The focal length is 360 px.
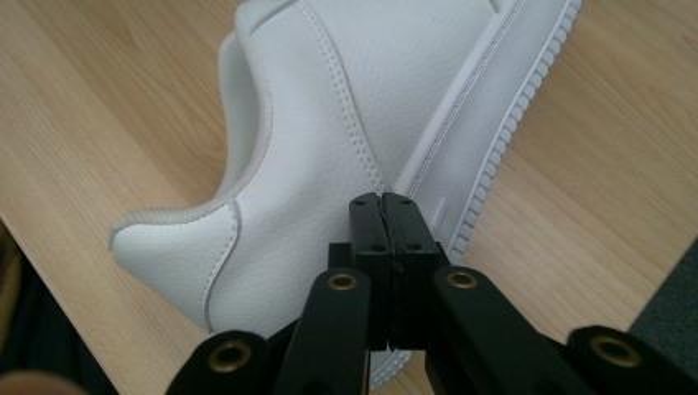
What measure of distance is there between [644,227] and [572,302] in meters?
0.066

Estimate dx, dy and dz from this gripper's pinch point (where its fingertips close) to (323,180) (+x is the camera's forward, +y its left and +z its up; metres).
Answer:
(0.004, 0.017, 0.012)

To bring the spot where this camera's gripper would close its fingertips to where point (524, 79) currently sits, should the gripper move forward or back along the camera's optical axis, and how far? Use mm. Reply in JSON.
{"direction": "forward", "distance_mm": 18}

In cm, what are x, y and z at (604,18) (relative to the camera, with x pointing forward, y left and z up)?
(25.5, -18.4, 12.8)

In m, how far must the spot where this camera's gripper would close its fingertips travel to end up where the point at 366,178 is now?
0.016

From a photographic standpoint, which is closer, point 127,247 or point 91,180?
point 127,247

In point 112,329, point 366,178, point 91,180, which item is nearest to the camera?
point 366,178

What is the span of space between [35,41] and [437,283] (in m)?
0.312

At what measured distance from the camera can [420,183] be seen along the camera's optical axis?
128mm

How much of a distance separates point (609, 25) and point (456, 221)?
23.1cm

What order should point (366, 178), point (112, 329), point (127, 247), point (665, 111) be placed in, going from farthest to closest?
1. point (665, 111)
2. point (112, 329)
3. point (366, 178)
4. point (127, 247)

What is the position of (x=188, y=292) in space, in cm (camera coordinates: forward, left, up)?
(11.0, 4.9, -2.9)

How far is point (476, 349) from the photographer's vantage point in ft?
0.175

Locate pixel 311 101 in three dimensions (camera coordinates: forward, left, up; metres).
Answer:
(0.119, 0.012, 0.032)

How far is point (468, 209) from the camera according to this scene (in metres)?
0.133

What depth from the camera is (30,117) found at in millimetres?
223

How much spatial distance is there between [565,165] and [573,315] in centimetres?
8.9

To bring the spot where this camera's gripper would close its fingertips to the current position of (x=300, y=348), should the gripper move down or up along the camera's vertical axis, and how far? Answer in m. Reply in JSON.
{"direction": "down", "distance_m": 0.016}

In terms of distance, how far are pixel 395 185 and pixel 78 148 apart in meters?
0.203

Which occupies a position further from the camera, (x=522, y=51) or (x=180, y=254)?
(x=522, y=51)

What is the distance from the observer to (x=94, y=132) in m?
0.220

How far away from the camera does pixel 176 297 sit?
0.114 metres

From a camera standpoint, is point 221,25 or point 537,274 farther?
point 221,25

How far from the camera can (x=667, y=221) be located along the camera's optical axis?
209mm

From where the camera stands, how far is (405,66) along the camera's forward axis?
0.404 ft

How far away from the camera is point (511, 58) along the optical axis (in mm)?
129

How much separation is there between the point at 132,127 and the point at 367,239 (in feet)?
0.667
